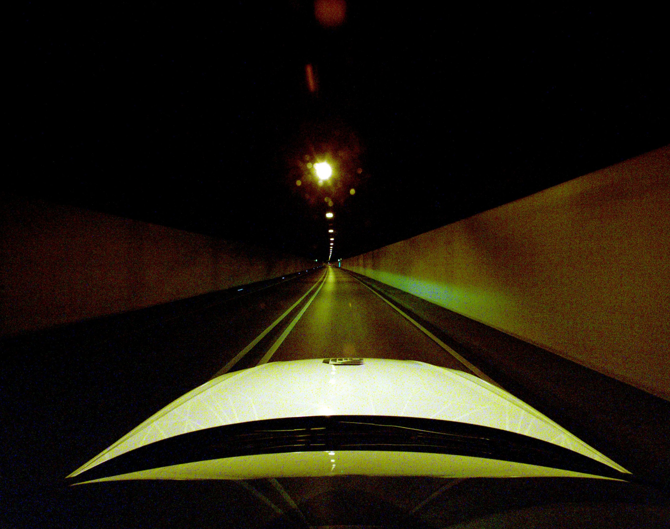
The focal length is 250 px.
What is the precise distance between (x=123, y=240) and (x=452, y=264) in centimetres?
953

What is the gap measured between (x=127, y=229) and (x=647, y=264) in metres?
10.6

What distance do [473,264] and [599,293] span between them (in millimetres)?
3077

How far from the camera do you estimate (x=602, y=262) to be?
126 inches

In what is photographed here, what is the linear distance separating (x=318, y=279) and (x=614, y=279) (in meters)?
22.2

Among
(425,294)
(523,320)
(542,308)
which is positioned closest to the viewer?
(542,308)

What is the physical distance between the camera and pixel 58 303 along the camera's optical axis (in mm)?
5514

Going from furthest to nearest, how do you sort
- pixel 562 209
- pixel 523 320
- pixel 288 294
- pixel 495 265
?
pixel 288 294
pixel 495 265
pixel 523 320
pixel 562 209

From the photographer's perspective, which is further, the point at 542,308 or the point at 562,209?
the point at 542,308

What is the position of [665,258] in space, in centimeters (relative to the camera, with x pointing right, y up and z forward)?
(336, 5, 259)

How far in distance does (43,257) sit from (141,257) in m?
2.55

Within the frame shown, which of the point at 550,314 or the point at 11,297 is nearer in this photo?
the point at 550,314

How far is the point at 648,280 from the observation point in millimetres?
2713

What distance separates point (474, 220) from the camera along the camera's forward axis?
626 cm

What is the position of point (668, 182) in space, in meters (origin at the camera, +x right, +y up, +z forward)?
(3.37, 0.82, 2.58)

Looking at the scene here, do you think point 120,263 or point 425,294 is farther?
point 425,294

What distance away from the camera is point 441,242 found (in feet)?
27.1

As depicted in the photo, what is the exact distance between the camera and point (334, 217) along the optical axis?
1828 cm

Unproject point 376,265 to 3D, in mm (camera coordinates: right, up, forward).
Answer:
(3162, -189, 21328)

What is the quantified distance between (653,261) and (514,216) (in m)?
2.32

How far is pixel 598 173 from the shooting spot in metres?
3.28

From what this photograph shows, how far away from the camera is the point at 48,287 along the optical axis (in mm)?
5325

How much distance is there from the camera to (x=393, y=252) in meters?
15.3
